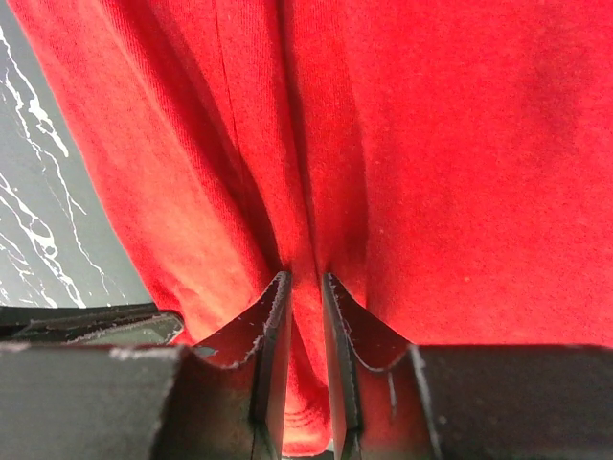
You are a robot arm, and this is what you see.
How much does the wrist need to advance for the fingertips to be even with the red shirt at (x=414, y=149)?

0.006 meters

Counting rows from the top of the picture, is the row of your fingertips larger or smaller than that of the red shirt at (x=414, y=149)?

larger

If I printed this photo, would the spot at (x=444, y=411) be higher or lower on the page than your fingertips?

lower

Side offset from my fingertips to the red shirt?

0.032 meters right

